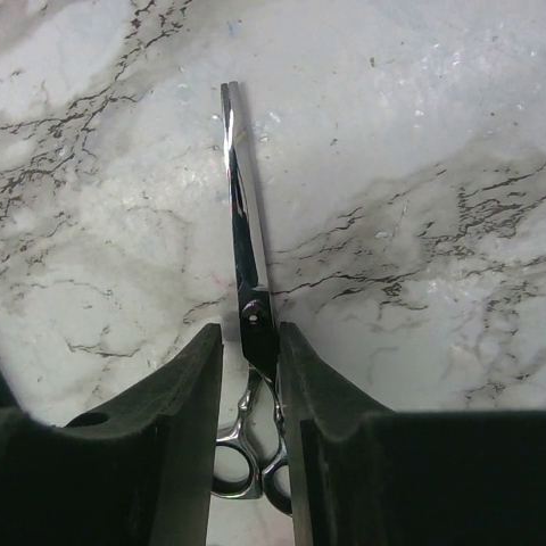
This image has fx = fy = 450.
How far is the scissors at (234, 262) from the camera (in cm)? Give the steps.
True size ≈ 14.8 cm
Endpoints: (222, 85), (252, 498)
Size in the image = √((252 − 222)² + (498 − 85)²) = 414 px
Depth = focal length × true size ÷ size in the image = 450 × 14.8 ÷ 414 = 16.1 cm
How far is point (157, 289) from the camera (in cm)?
15.7
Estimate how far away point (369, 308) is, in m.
0.144
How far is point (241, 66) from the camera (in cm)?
13.2
